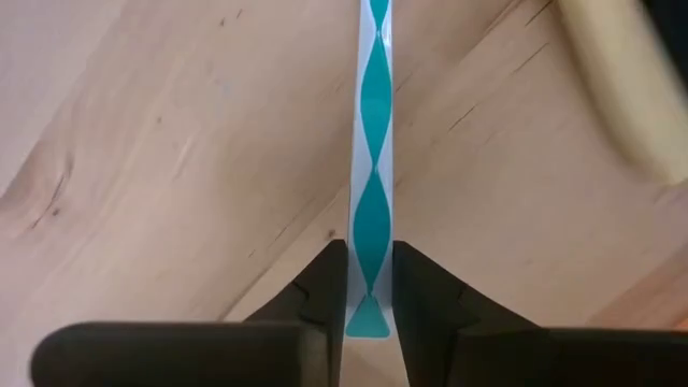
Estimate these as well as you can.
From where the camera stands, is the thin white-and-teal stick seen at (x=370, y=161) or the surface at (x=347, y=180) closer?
thin white-and-teal stick seen at (x=370, y=161)

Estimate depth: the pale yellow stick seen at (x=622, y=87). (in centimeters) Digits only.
11.6

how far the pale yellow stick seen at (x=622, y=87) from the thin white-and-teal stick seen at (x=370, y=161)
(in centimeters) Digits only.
9.3

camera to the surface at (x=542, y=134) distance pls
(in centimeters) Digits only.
12.1

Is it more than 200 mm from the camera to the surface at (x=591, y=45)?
no

